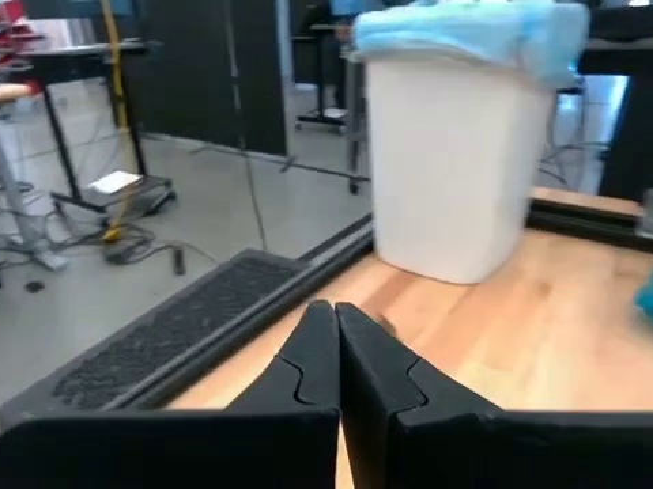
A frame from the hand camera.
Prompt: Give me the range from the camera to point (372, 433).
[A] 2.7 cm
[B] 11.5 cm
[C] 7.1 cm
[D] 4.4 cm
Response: [C]

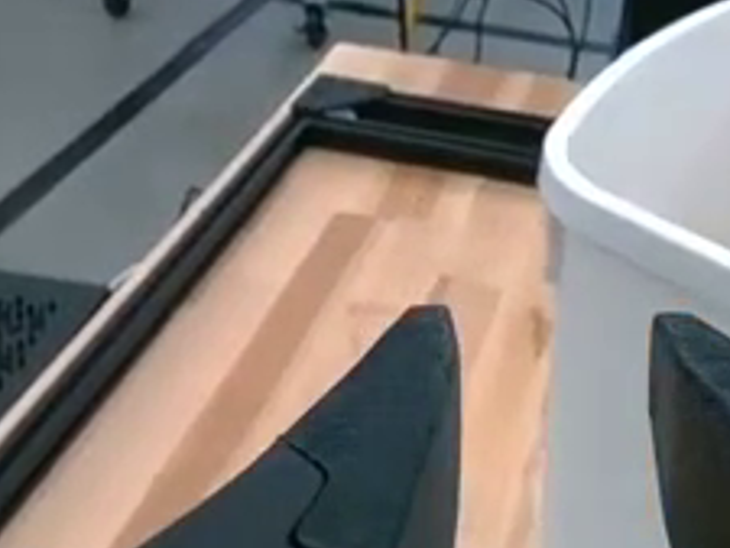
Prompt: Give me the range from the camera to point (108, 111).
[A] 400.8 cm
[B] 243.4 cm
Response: [B]

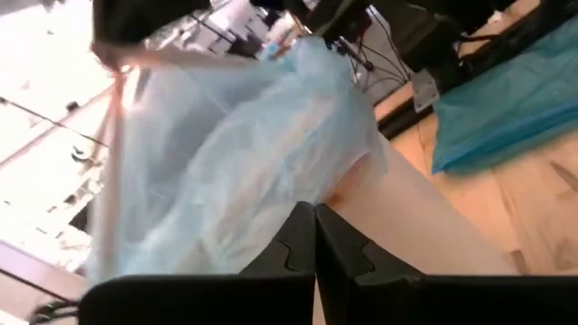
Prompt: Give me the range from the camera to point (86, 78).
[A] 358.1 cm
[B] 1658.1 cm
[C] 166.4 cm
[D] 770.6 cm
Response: [A]

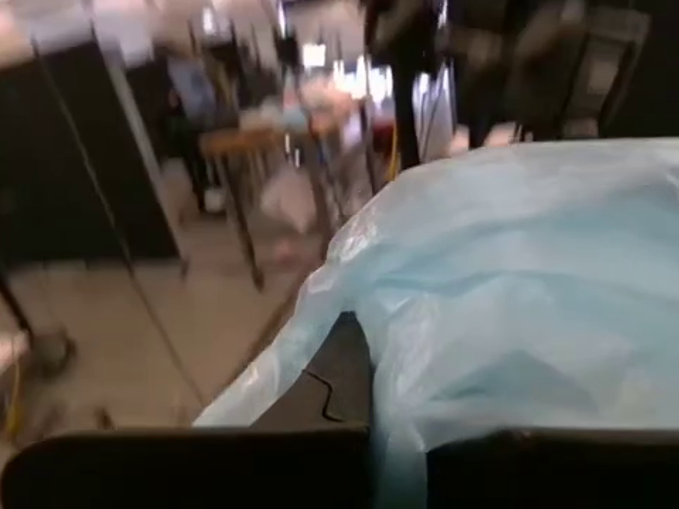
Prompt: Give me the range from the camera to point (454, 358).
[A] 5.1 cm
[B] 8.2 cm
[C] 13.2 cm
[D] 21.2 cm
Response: [B]

